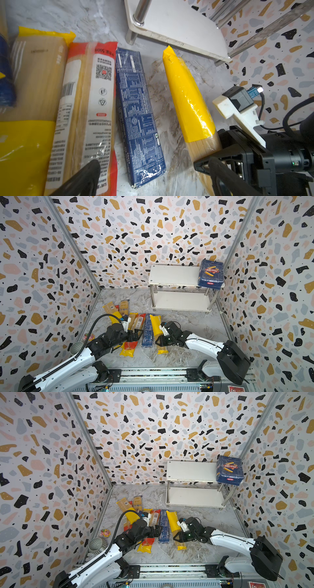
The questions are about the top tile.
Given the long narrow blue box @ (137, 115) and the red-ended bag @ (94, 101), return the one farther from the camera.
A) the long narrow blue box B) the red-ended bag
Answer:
A
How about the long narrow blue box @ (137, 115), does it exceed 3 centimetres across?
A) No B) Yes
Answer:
B
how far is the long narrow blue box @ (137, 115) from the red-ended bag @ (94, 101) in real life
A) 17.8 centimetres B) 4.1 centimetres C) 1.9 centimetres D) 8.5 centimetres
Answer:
D
